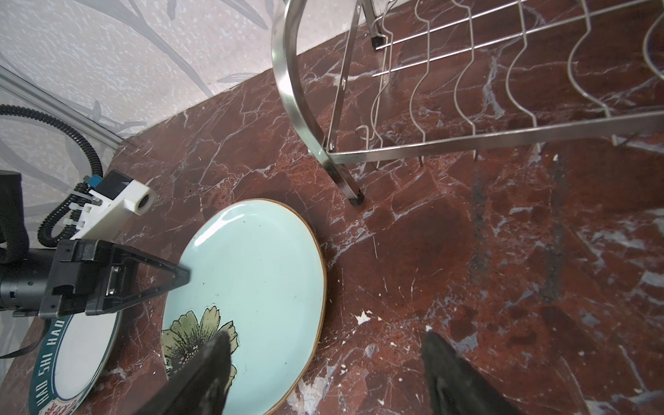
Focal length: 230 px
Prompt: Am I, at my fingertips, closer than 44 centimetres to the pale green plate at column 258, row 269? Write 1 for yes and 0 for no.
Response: 1

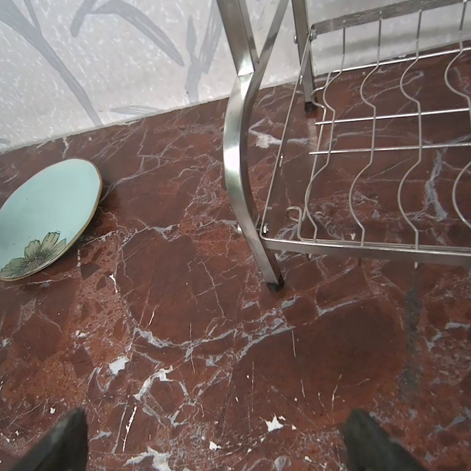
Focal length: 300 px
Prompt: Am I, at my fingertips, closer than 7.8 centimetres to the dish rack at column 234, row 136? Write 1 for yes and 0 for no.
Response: 0

